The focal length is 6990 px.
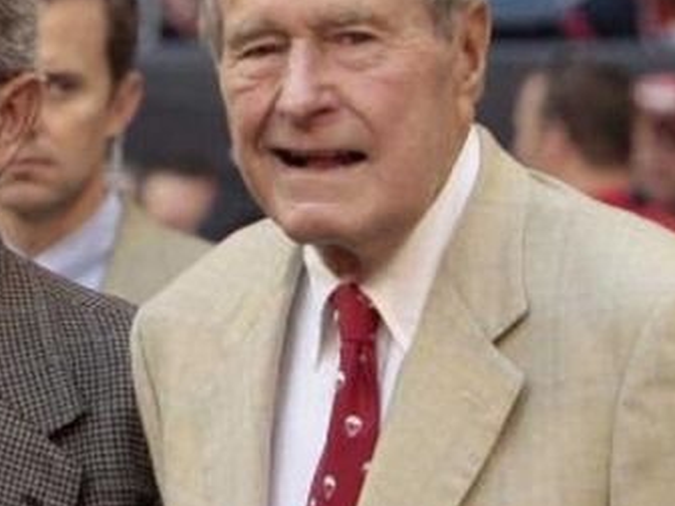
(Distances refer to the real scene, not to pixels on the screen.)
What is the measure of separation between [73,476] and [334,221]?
2.10 ft

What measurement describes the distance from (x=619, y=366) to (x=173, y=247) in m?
3.65

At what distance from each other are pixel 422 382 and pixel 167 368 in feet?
1.88

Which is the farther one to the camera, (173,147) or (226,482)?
(173,147)

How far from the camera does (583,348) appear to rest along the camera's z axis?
280 inches

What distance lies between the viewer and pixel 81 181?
1057 cm

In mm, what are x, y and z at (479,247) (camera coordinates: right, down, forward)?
(149, -5, 7368)

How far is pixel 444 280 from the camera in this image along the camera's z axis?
24.1 feet

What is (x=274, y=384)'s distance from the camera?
24.7 ft

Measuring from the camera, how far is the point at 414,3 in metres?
7.23

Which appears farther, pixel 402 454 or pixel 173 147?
pixel 173 147

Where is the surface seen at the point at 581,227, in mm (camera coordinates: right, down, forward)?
(256, -26, 7344)

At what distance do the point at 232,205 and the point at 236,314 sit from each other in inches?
427

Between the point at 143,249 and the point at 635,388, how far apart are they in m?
3.67

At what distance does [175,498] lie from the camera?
749cm

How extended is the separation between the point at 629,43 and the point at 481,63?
12.7 meters

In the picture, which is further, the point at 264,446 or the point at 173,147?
the point at 173,147

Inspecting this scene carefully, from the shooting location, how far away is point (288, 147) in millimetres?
7197

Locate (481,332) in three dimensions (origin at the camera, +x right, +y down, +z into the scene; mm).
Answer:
(149, 82, 7258)

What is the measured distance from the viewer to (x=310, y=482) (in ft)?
24.2

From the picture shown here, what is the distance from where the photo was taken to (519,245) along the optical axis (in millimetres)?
7368
